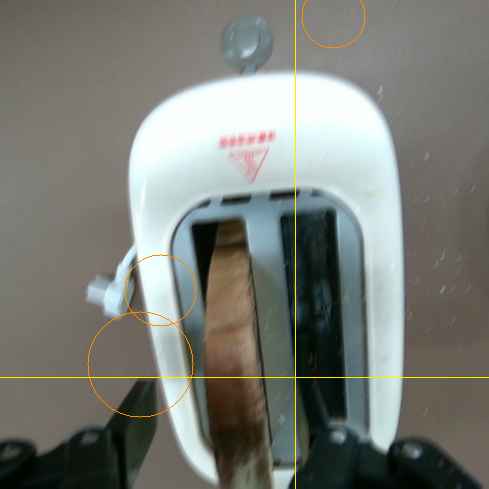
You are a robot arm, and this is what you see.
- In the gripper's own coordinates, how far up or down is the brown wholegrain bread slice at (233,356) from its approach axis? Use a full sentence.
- In the tool frame, the up-or-down offset from the tool line to the brown wholegrain bread slice at (233,356) is 2.8 cm up.
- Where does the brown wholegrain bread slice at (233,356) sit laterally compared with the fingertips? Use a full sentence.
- The left/right gap between the gripper fingers and the brown wholegrain bread slice at (233,356) measures 0.5 cm to the right.
